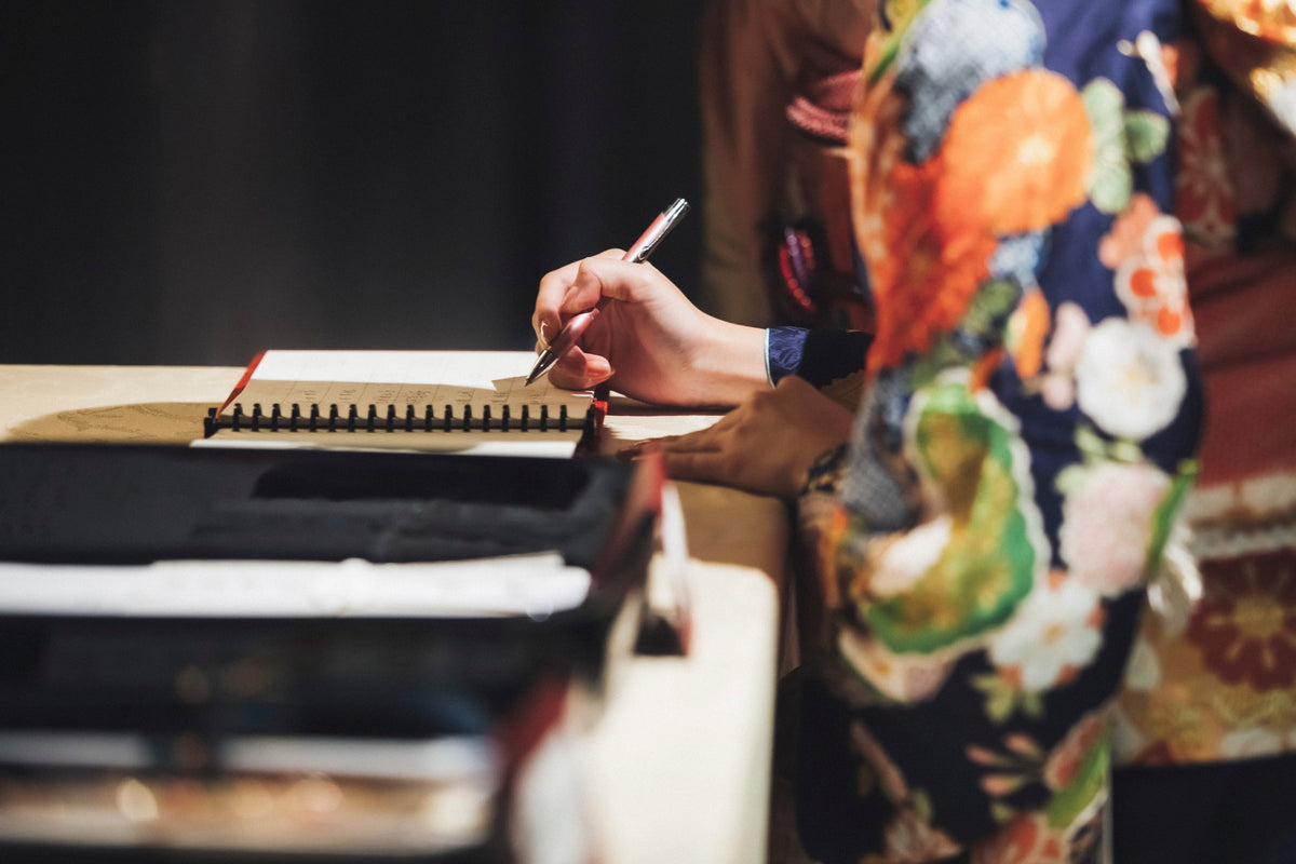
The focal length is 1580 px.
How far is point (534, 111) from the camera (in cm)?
113.7
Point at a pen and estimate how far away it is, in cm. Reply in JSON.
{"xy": [592, 312], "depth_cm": 89.9}
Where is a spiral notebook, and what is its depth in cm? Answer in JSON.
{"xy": [401, 404], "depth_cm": 85.3}
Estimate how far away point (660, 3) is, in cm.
113.8
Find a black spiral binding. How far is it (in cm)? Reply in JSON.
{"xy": [383, 420], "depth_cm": 81.7}
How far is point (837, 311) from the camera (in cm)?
116.0
